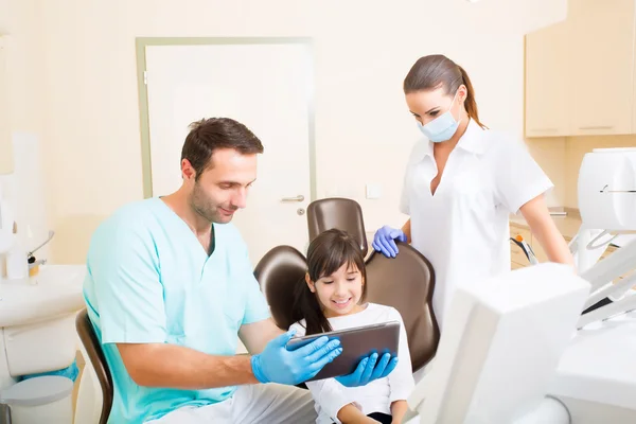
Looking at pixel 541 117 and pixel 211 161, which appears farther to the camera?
pixel 541 117

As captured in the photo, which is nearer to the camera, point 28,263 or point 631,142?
point 28,263

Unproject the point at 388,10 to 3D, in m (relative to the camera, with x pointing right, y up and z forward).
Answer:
(0.41, 1.16, 3.53)

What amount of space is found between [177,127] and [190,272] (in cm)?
216

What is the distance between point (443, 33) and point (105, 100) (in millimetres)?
1961

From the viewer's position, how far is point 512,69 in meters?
3.65

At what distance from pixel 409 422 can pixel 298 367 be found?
0.56 meters

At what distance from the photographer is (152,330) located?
131 centimetres

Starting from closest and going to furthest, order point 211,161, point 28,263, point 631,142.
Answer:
point 211,161 → point 28,263 → point 631,142

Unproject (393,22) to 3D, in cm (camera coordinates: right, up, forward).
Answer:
(44, 109, 354)

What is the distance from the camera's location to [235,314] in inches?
60.3

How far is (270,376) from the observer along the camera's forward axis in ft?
4.04

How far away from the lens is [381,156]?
11.8ft

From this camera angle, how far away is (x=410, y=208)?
1.91 metres

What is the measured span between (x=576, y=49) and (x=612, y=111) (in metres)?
0.44

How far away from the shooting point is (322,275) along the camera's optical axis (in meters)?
1.68

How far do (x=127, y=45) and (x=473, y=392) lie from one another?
331cm

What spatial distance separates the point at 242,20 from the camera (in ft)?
11.3

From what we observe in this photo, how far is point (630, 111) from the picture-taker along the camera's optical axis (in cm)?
291

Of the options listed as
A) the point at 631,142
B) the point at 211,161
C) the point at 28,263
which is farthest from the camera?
the point at 631,142

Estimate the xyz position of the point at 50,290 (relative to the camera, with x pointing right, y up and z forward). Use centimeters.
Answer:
(-97, -29, 223)

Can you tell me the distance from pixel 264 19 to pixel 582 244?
7.74ft

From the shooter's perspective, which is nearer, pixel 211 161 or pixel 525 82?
pixel 211 161
